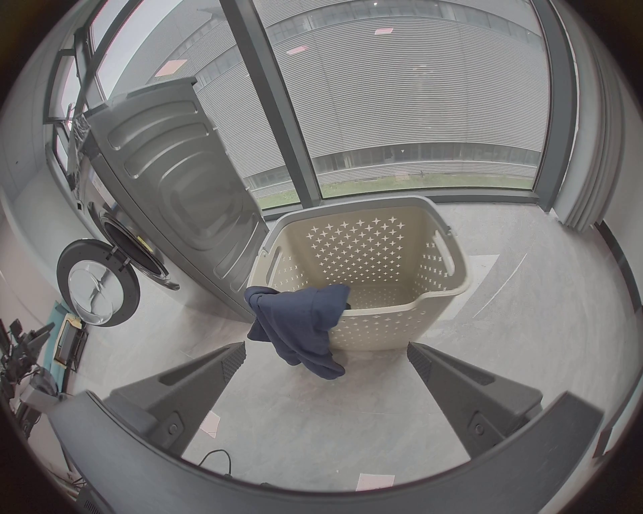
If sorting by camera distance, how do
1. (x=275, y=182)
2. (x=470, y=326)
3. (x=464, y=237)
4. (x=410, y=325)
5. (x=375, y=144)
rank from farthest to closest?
1. (x=275, y=182)
2. (x=375, y=144)
3. (x=464, y=237)
4. (x=470, y=326)
5. (x=410, y=325)

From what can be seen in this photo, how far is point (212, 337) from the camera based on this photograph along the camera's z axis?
651 millimetres

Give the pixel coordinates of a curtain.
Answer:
(590, 154)

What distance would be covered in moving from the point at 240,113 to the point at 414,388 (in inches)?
50.94

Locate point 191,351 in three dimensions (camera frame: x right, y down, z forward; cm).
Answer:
(-60.2, 44.0, 62.0)

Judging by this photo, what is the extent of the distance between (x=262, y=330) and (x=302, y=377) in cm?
25.7

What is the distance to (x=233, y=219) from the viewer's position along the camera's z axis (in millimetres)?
551

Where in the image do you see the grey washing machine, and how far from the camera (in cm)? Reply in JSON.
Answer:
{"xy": [174, 181], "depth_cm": 34.0}

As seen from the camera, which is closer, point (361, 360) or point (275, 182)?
point (361, 360)

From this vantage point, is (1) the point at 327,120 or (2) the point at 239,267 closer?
(2) the point at 239,267

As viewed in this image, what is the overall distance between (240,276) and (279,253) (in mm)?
250

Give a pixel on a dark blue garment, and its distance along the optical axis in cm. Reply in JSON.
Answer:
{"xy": [297, 321], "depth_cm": 25.2}

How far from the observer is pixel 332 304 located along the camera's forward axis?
25.1cm

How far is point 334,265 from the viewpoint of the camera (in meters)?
0.565

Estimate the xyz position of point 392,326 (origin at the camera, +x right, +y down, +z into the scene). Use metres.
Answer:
(0.124, 0.125, 0.285)

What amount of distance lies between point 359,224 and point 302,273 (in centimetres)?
22.8

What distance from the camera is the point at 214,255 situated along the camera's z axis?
0.472 meters

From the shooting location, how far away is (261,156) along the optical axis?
2.763 ft

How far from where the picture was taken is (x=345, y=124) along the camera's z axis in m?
0.695

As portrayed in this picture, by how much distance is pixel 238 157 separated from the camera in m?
0.862

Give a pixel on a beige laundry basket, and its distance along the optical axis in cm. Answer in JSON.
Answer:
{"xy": [442, 267], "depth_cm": 30.4}
